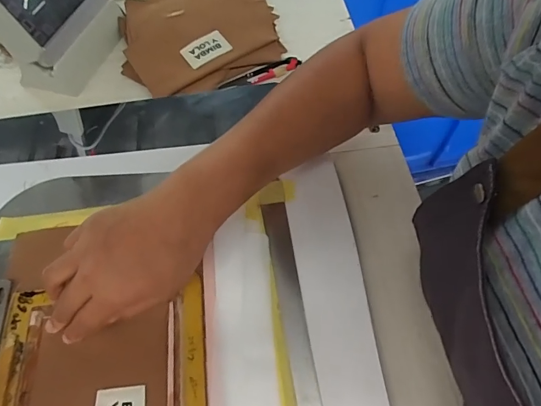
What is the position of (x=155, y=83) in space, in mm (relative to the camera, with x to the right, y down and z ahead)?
(-148, -153, 481)

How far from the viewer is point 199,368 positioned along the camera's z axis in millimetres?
297

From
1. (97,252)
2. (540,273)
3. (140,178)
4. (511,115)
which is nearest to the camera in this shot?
(540,273)

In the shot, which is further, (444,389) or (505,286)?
(444,389)

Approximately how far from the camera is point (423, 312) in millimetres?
337

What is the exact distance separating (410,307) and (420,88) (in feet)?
0.599

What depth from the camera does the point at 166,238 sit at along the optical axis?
10.77 inches

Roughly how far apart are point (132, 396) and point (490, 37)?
353 mm

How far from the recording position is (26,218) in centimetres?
37.0

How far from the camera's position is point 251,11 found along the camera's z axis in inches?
20.79

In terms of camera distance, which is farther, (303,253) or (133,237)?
(303,253)

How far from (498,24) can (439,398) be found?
0.270 meters

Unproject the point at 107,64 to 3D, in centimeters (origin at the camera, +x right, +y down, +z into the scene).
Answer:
(-22.4, -18.9, 50.9)

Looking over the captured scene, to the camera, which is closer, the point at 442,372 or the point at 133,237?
the point at 133,237

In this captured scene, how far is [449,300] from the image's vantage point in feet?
0.882

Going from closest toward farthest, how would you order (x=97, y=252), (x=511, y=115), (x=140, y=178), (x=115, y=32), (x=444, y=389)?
(x=511, y=115) < (x=97, y=252) < (x=444, y=389) < (x=140, y=178) < (x=115, y=32)

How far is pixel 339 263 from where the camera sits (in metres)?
0.359

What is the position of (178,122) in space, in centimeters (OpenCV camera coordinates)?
(-11.4, -9.9, 46.5)

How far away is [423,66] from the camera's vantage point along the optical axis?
11.62 inches

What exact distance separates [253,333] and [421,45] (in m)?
0.258

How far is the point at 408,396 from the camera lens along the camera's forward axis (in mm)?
313

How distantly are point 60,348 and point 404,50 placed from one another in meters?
0.364

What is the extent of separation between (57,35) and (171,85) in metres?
0.148
